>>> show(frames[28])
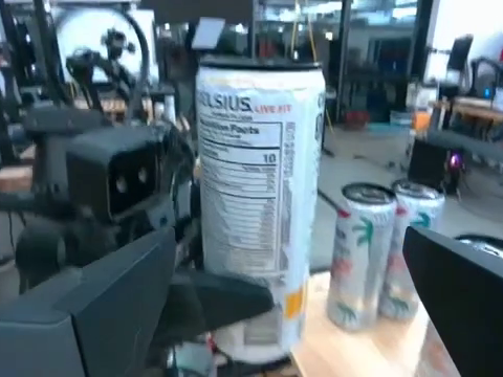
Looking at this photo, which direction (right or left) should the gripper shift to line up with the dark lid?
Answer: Right
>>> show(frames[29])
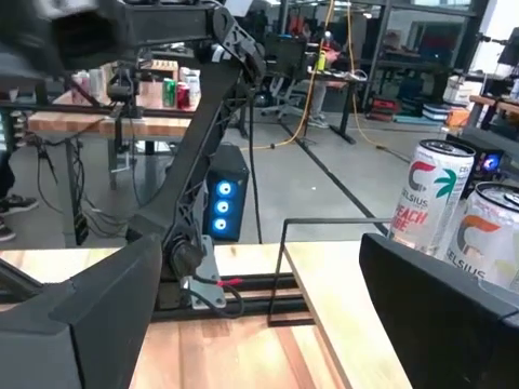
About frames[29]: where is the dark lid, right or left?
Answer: Right
